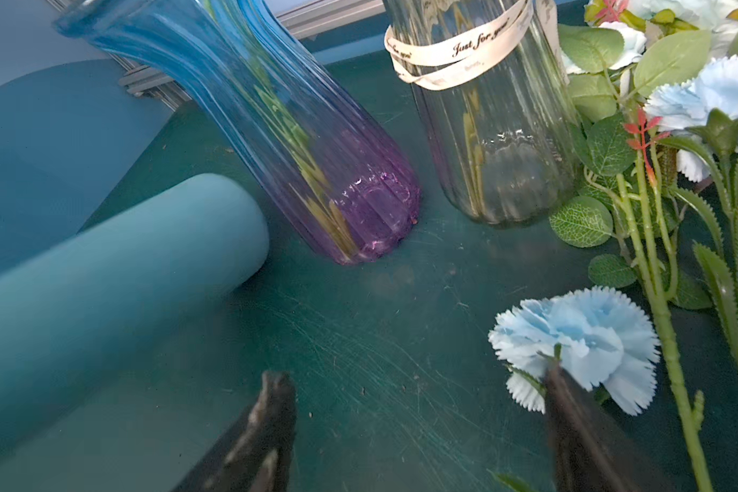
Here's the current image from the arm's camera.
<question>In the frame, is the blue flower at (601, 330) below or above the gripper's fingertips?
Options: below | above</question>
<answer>above</answer>
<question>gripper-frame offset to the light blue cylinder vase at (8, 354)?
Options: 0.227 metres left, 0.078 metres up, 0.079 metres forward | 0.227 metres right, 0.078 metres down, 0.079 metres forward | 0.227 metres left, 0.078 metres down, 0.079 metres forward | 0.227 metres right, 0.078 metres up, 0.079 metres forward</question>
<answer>0.227 metres left, 0.078 metres down, 0.079 metres forward</answer>
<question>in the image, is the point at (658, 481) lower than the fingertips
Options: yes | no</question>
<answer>yes</answer>
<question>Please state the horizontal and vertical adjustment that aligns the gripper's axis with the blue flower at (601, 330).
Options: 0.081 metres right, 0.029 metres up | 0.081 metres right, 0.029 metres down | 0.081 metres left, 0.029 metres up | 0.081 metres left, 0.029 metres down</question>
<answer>0.081 metres right, 0.029 metres down</answer>
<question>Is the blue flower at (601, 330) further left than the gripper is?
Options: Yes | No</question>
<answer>No</answer>
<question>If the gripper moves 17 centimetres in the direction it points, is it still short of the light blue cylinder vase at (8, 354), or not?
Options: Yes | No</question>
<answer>No</answer>
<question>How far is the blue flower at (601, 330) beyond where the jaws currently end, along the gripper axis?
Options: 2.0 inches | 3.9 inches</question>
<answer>2.0 inches</answer>
